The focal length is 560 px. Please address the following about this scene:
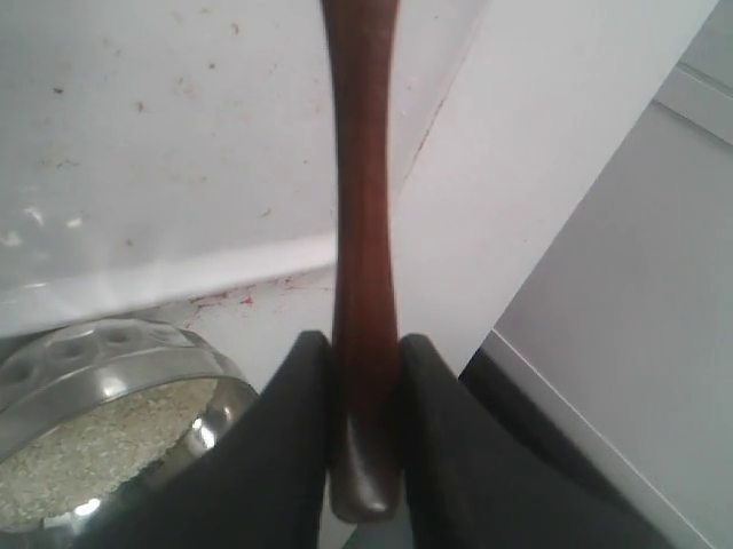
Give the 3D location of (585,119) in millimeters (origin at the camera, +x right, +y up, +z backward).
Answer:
(182, 106, -469)

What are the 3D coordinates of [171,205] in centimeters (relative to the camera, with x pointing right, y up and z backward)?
(-8.2, 1.8, -23.9)

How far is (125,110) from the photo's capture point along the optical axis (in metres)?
0.201

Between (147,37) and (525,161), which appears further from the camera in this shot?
(525,161)

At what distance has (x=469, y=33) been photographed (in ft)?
1.004

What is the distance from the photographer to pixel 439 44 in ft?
0.966

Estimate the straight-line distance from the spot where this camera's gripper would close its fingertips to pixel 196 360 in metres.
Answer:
0.129

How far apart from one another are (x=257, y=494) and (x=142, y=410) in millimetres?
212

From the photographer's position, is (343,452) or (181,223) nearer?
(343,452)

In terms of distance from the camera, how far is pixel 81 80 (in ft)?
0.608

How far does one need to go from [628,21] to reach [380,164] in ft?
1.300

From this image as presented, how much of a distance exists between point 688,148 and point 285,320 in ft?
1.919

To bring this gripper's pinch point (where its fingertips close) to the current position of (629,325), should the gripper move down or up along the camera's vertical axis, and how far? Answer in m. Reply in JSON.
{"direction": "down", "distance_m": 0.076}

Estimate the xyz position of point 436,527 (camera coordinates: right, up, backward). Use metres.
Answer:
(0.008, -0.033, -0.067)

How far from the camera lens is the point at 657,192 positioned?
73.1cm

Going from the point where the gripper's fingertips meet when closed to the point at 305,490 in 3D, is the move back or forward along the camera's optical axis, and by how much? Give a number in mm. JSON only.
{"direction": "back", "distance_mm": 45}

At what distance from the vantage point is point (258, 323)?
338mm

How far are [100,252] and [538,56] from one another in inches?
11.27

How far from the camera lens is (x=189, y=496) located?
6.5 centimetres

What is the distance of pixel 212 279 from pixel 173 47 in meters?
0.121

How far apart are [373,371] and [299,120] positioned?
180mm

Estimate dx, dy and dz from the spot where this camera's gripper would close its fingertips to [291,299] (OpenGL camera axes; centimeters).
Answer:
(-4.5, 0.0, -22.5)

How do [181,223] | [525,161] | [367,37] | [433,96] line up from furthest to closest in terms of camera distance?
[525,161], [433,96], [181,223], [367,37]

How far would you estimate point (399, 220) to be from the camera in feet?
1.225

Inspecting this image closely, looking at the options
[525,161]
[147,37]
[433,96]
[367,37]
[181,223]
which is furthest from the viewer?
[525,161]

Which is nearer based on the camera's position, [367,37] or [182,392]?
[367,37]

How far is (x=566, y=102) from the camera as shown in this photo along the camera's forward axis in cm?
42.9
